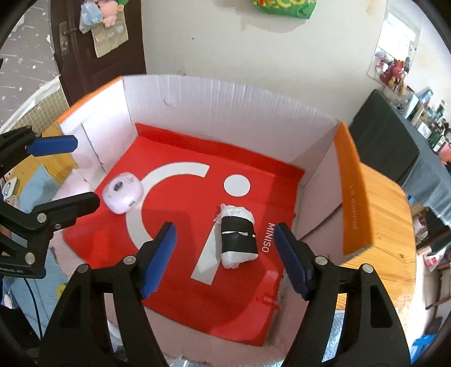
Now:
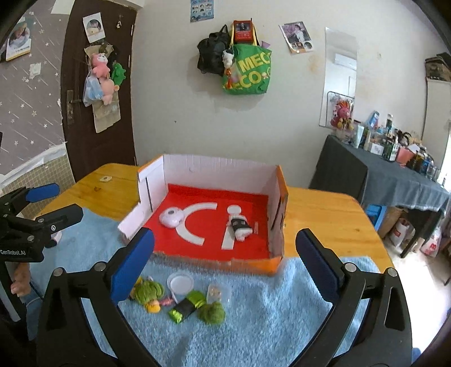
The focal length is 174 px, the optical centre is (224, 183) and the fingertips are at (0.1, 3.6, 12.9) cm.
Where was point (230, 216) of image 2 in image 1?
[224, 206]
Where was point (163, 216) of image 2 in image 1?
[106, 193]
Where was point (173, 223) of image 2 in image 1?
[120, 207]
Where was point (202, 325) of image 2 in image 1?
out of view
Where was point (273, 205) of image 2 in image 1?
[314, 192]
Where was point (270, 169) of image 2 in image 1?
[322, 124]
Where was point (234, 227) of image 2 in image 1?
[222, 238]
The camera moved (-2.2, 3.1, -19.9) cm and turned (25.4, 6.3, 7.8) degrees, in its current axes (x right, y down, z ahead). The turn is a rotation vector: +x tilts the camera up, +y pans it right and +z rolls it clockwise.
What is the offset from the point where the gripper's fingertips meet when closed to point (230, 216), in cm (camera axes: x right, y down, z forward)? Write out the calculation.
Match in image 1: (224, 206)
Lens distortion: small
With the camera's turn undone = (224, 206) rotated by (-25.4, -6.3, -7.8) degrees = (212, 297)
Disparity in y = 297 − 216 = 81 px
Pixels from centre = 297 − 183 = 114 px
Depth = (focal length × move down − pixels from centre × move ahead) / disparity = (174 × 3.1 − 114 × (-19.9)) / 81 = (539.4 − (-2268.6)) / 81 = 2808 / 81 = 34.7 cm
Right of the camera ≈ 1.1 cm
Down from the camera ≈ 6.8 cm
From the fingertips = (right, down, depth) − fingertips = (1.1, 6.8, 34.7) − (0.1, 3.6, 12.9) = (1.0, 3.2, 21.8) cm
Between the fingers? no
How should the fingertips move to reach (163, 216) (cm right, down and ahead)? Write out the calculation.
Match in image 1: (106, 193)
Lens distortion: too large to triangulate
Depth ≈ 32.7 cm
Right of the camera ≈ -12.2 cm
Down from the camera ≈ 6.7 cm
From the fingertips = (right, down, depth) − fingertips = (-12.2, 6.7, 32.7) − (0.1, 3.6, 12.9) = (-12.3, 3.1, 19.8) cm
Between the fingers? no
